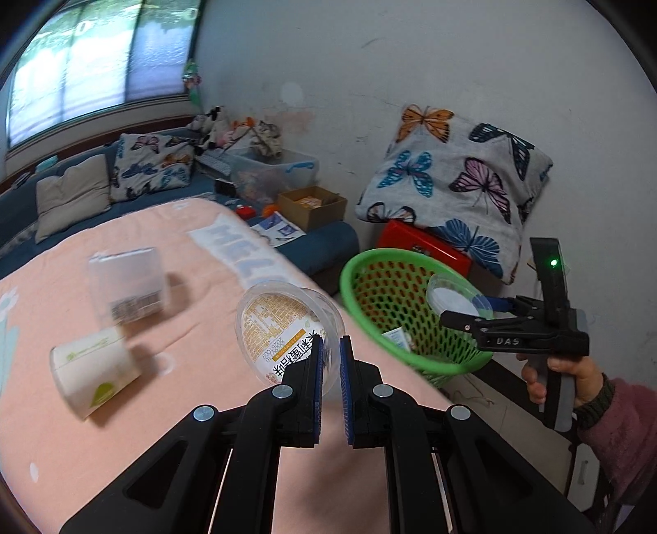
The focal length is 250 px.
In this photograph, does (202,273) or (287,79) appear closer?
(202,273)

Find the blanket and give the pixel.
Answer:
(123,411)

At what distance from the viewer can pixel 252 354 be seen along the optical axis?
0.508 ft

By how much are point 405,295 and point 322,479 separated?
1.353 ft

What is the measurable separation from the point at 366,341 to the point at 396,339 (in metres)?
0.168

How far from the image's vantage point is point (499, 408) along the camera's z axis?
35.21 inches

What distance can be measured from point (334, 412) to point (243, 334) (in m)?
0.113

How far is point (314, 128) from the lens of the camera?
1122mm

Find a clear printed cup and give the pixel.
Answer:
(283, 329)

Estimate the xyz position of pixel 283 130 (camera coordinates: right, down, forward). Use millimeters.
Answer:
(-253, -848, 1251)

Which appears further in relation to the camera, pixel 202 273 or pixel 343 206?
pixel 343 206

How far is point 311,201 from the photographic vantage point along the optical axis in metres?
1.220

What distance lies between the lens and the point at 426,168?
68.8 centimetres

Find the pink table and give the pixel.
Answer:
[185,411]

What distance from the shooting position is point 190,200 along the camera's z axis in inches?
19.56

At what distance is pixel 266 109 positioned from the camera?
1261 mm

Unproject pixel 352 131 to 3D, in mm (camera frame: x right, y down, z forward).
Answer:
(108, -669, 1003)

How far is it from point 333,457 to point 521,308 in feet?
0.883

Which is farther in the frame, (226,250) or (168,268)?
(226,250)

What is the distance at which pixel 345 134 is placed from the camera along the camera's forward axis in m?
1.030
